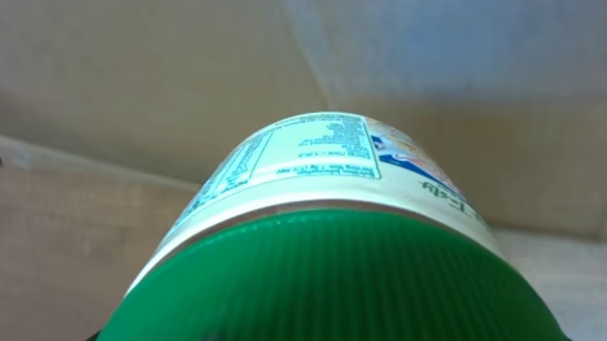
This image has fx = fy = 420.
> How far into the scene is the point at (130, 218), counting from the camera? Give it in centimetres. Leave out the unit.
41.0
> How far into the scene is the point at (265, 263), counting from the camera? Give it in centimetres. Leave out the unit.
6.2
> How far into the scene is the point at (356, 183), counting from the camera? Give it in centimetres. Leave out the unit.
7.9
